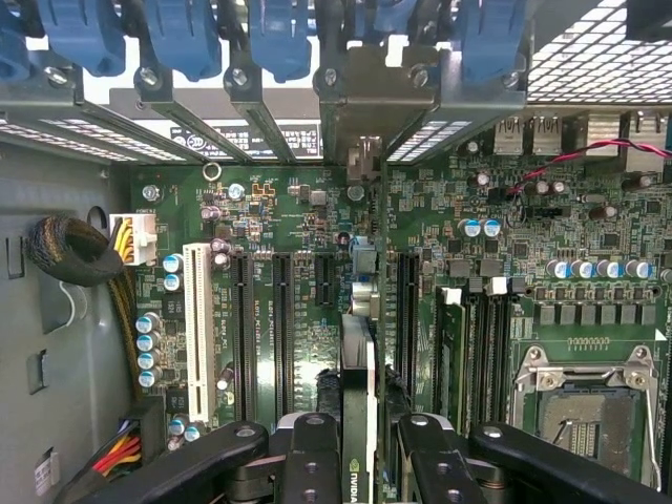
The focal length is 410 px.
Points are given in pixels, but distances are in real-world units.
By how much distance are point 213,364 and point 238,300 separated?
0.113 feet

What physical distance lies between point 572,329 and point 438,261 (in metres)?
0.08

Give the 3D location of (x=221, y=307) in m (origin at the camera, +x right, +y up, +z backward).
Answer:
(-0.057, -0.025, -0.205)

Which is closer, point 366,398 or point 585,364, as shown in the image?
point 366,398

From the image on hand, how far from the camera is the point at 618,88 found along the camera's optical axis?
0.15m

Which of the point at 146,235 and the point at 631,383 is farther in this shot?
the point at 631,383

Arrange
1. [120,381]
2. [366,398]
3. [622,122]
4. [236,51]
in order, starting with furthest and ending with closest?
1. [120,381]
2. [622,122]
3. [366,398]
4. [236,51]

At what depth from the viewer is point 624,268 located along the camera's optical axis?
0.21 m

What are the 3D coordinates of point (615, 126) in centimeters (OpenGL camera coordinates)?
(12.0, 5.6, -17.4)

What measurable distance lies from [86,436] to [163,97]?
0.16 m

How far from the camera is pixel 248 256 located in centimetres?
20.2

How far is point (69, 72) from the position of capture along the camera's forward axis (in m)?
0.09

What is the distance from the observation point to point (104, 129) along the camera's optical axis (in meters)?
0.12

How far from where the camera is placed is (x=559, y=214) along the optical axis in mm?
199

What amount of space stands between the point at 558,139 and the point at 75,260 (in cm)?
20.6

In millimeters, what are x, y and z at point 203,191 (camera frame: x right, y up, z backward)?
(-64, 32, -201)

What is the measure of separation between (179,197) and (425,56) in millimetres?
147

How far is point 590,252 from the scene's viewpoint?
207 millimetres

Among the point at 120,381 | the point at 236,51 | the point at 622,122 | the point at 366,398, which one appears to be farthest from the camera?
the point at 120,381

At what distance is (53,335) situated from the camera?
6.16 inches

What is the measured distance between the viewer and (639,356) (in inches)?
8.34

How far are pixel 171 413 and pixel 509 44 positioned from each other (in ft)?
0.69
